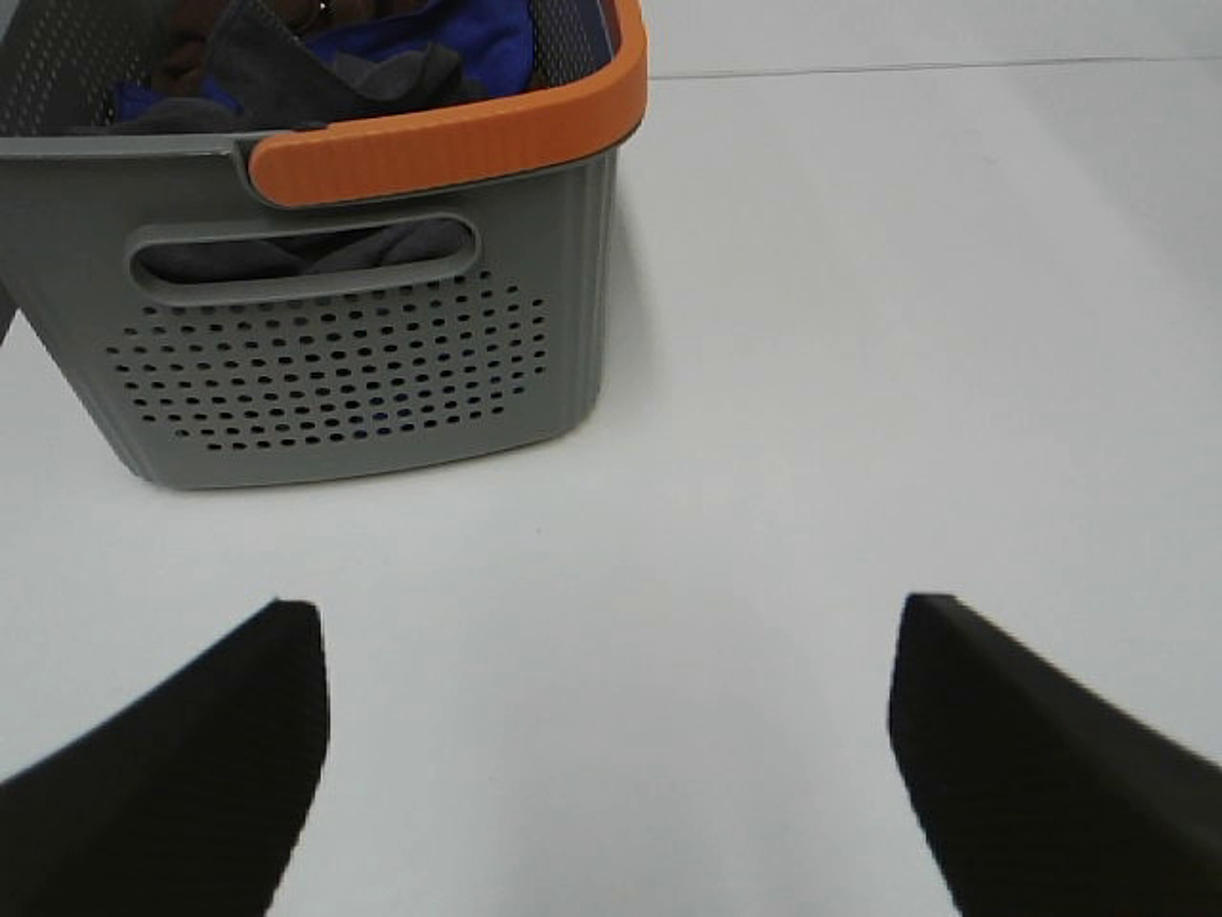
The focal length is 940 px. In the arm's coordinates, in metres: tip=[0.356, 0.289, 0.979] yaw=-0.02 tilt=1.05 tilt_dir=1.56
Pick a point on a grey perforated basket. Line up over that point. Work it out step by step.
Grey perforated basket: pixel (346, 363)
Going straight down, the gripper lands: below the picture
Offset right in the picture ≈ -0.102 m
Offset up in the picture ≈ 0.206 m
Picture right, in the arm's axes = (cos(yaw), sin(yaw)) = (cos(-0.02), sin(-0.02)) = (1.000, -0.020)
Picture up, in the arm's axes = (-sin(yaw), cos(yaw)) = (0.020, 1.000)
Move = offset right * picture right + offset up * picture up = -0.102 * (1.000, -0.020) + 0.206 * (0.020, 1.000) = (-0.098, 0.208) m
Goal = tip + move = (0.356, 0.289) + (-0.098, 0.208) = (0.258, 0.497) m
Distance to move = sqrt((-0.098)^2 + 0.208^2) = 0.230 m
Lined up already (within 0.02 m)? 0.230 >= 0.02, so no
